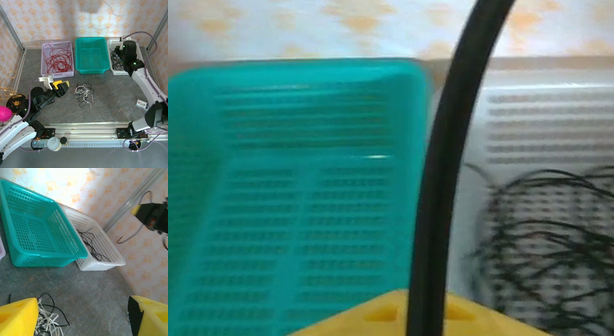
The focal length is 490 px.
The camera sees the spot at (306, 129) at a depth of 51.6 centimetres.
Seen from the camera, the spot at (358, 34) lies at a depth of 45.1 centimetres.
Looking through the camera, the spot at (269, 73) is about 47.3 centimetres away.
